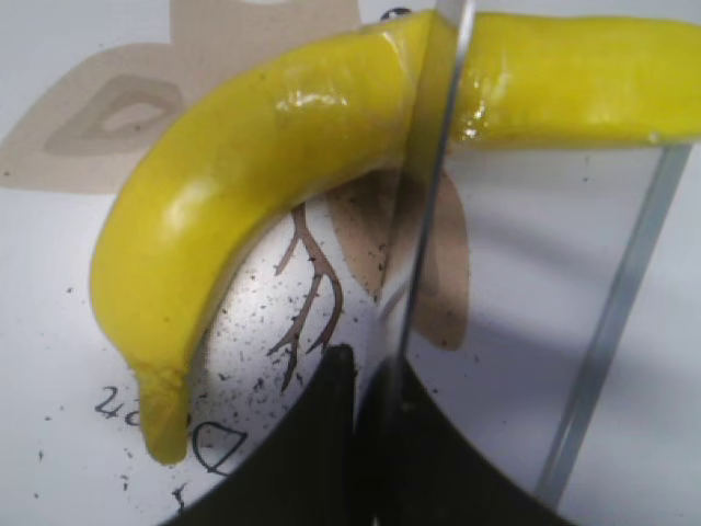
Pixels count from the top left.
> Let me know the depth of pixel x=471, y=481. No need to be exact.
7cm
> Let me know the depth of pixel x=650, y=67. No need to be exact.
12cm
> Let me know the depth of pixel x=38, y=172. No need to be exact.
15cm
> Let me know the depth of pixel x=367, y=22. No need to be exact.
15cm
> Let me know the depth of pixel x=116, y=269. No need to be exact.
12cm
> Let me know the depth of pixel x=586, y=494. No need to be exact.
17cm
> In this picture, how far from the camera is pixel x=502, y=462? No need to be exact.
16cm
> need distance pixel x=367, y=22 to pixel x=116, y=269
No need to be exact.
9cm
